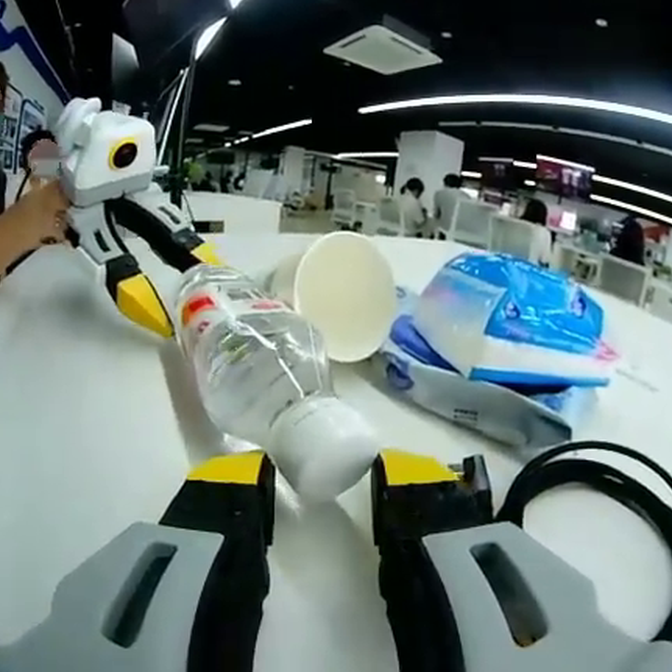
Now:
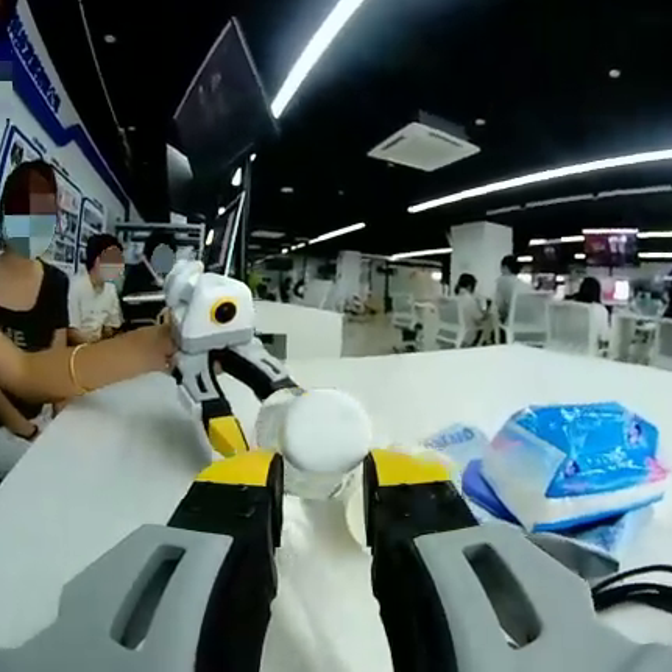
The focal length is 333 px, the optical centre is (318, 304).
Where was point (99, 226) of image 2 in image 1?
[38, 128]
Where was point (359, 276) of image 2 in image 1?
[301, 172]
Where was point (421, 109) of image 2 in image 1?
[387, 13]
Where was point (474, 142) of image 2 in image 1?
[437, 53]
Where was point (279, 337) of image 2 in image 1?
[216, 224]
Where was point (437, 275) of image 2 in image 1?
[381, 178]
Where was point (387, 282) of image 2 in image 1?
[330, 180]
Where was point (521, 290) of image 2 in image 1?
[466, 201]
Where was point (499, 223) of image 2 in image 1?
[451, 135]
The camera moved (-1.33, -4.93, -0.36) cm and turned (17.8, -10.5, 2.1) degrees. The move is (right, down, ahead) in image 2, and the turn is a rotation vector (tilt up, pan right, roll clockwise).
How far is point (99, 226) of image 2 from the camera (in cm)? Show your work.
Match in image 1: (38, 128)
Lens distortion: too large to triangulate
Depth ≈ 350.5 cm
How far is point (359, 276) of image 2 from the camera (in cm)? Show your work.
Match in image 1: (301, 172)
Lens distortion: too large to triangulate
Depth ≈ 537.3 cm
